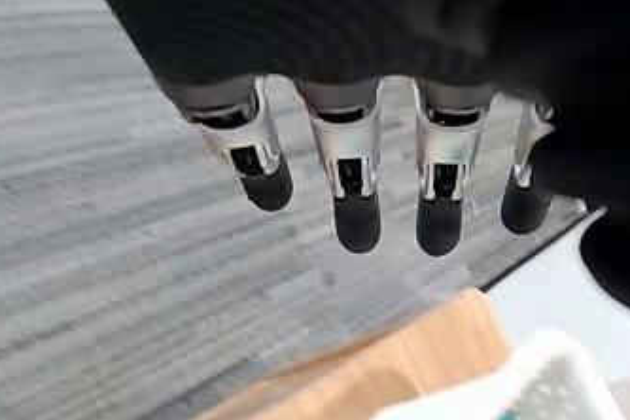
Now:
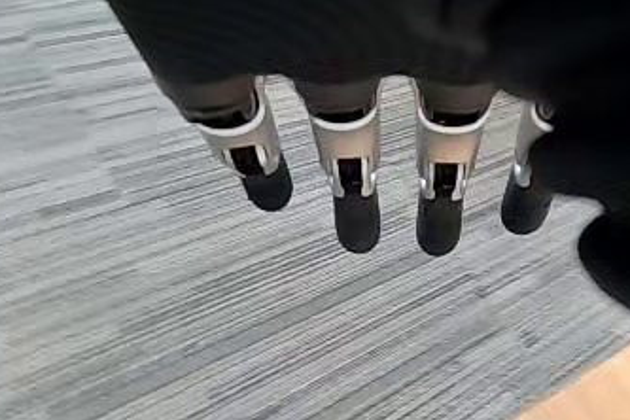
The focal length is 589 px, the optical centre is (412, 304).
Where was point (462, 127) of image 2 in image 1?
on the gripper
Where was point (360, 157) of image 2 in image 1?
on the gripper
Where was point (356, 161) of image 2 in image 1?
on the gripper
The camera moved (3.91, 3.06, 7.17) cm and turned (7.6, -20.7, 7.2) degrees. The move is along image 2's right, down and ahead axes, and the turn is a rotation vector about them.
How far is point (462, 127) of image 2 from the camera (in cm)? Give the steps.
Match in image 1: it moves with the camera, so can't triangulate
Depth by eye ≈ 15.6 cm
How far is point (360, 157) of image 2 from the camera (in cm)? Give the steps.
Match in image 1: it moves with the camera, so can't triangulate
Depth by eye ≈ 16.0 cm
